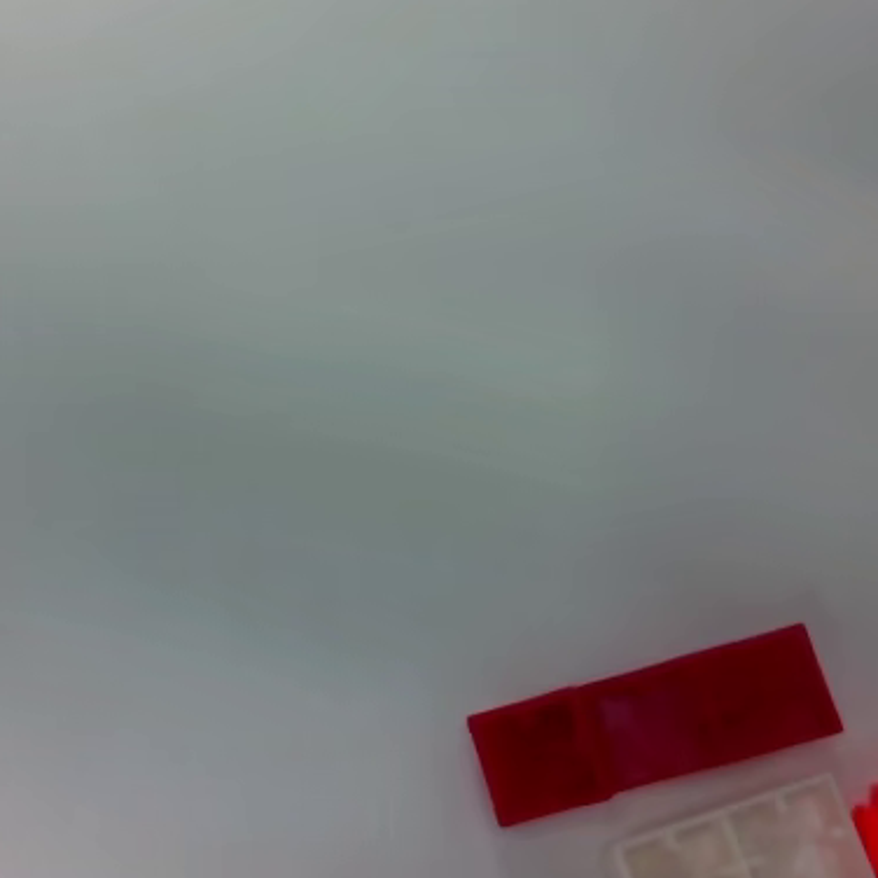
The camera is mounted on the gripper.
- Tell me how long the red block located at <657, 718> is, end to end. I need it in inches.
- Probably 2.0 inches.
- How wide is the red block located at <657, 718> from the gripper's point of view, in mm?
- I'd estimate 16 millimetres.
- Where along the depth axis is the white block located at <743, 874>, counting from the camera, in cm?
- About 19.2 centimetres from the camera.
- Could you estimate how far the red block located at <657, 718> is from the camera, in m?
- I'd estimate 0.199 metres.
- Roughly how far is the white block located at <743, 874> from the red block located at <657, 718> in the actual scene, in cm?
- About 2.3 centimetres.
